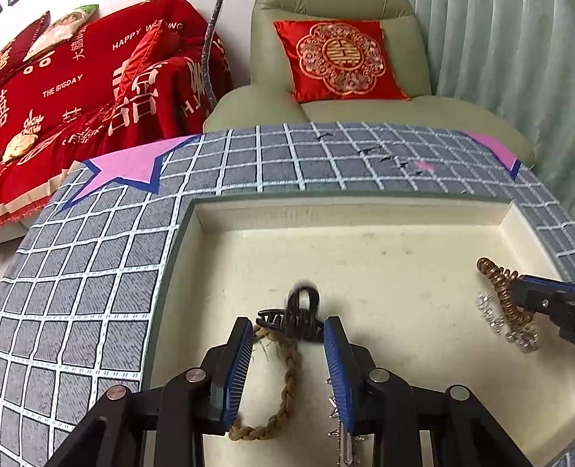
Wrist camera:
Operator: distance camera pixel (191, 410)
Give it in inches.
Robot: 2.3 in
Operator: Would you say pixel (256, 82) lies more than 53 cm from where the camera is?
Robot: yes
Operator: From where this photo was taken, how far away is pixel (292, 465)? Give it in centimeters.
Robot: 9.3 cm
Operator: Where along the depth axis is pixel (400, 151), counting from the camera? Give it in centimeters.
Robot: 31.3 cm
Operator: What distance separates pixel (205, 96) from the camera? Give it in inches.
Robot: 27.9 in
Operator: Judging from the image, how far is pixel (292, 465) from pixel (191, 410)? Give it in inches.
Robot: 3.0 in
